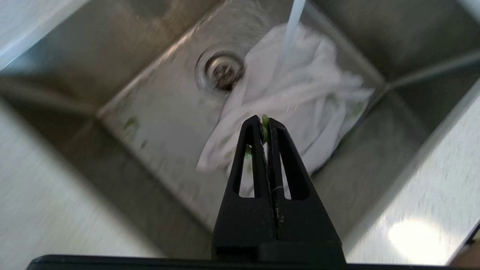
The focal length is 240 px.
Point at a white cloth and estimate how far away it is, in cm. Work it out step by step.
Position in the image: (314, 98)
Edges: (232, 89), (340, 139)
Span in the image = √((340 - 232)² + (139 - 89)²) = 119 px
Actual span ≈ 24.6 cm
Distance from the camera = focal length · actual span / span in the image = 240 · 24.6 / 119 = 49.6 cm
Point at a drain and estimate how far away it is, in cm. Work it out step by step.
Position in the image: (219, 68)
Edges: (195, 68), (243, 70)
Span in the image = √((243 - 195)² + (70 - 68)²) = 48 px
Actual span ≈ 10.3 cm
Distance from the camera = focal length · actual span / span in the image = 240 · 10.3 / 48 = 51.5 cm
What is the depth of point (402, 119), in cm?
52.6
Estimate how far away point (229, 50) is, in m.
0.527
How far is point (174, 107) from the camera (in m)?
0.500
